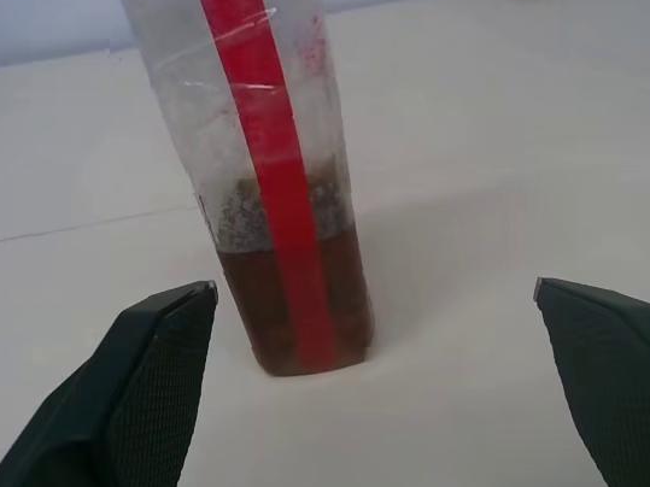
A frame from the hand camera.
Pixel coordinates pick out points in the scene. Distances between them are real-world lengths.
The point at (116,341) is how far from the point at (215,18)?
7.4 cm
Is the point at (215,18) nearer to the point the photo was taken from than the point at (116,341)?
nope
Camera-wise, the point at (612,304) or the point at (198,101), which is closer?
the point at (612,304)
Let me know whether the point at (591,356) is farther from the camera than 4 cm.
yep
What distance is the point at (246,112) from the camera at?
11.8 cm
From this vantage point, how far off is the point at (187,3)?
10.5 cm
